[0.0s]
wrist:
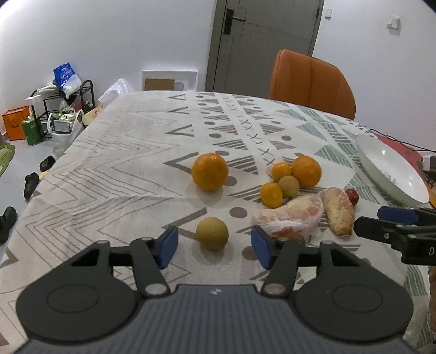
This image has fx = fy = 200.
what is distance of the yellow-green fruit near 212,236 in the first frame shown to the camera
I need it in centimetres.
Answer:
15.8 centimetres
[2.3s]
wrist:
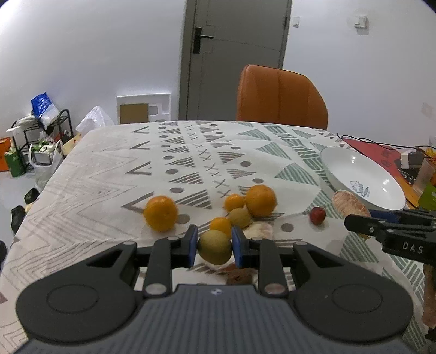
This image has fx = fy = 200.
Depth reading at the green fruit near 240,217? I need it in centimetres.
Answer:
22.9 centimetres
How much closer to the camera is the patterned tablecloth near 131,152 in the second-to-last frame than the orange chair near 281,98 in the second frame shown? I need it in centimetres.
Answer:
56.1 centimetres
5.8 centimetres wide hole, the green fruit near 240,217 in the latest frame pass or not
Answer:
Yes
